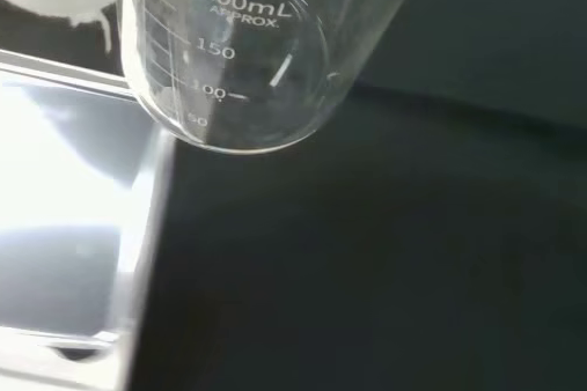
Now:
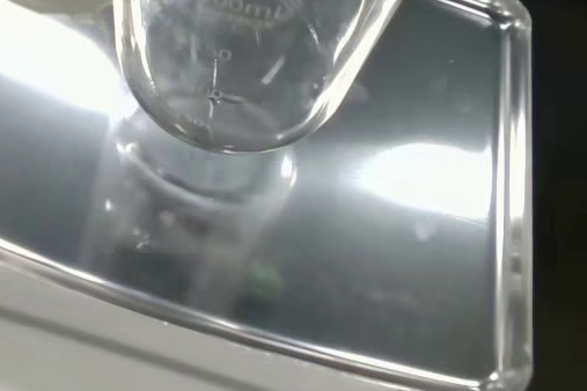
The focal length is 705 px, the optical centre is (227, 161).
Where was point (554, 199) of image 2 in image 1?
[243, 223]
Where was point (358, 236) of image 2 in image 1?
[27, 256]
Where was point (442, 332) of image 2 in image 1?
[75, 308]
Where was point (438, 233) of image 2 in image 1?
[84, 248]
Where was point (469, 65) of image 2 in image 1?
[128, 138]
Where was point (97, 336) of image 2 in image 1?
out of view
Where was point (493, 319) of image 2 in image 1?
[110, 296]
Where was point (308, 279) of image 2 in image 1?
out of view
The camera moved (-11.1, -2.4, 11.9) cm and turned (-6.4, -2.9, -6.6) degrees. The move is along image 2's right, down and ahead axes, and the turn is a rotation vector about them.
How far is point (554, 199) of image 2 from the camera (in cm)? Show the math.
Same point in image 1: (243, 223)
Lens distortion: small
Without the rotation = (243, 223) rotated by (6.4, 2.9, 6.6) degrees = (276, 148)
Disparity in x = 276 − 554 = -278 px
Pixels from centre = 276 − 227 = 49 px
Depth = (focal length × move right − pixels from centre × move ahead) / disparity = (705 × (-11.1) − 49 × 11.9) / (-278) = (-7825.5 − 583.1) / (-278) = -8408.6 / (-278) = 30.2 cm
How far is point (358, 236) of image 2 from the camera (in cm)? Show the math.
Same point in image 1: (27, 256)
Lens distortion: small
Without the rotation = (27, 256) rotated by (6.4, 2.9, 6.6) degrees = (61, 155)
Disparity in x = 61 − 358 = -297 px
Pixels from centre = 61 − 227 = -166 px
Depth = (focal length × move right − pixels from centre × move ahead) / disparity = (705 × (-11.1) − (-166) × 11.9) / (-297) = (-7825.5 − (-1975.4)) / (-297) = -5850.1 / (-297) = 19.7 cm
